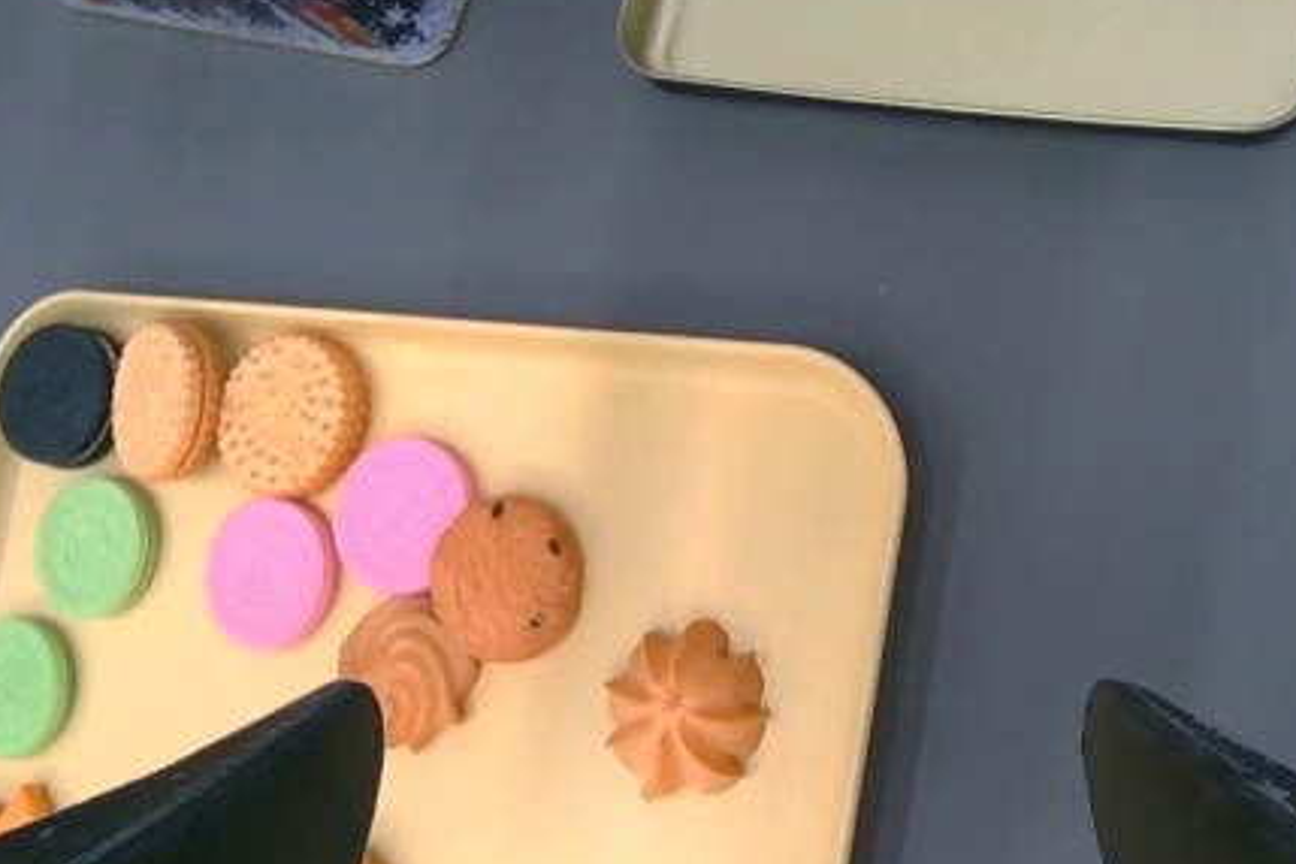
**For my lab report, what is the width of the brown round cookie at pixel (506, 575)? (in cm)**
The span of the brown round cookie at pixel (506, 575) from edge to edge is 4.1 centimetres.

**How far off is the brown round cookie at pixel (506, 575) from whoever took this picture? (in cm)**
In camera coordinates, the brown round cookie at pixel (506, 575) has a depth of 30.6 centimetres.

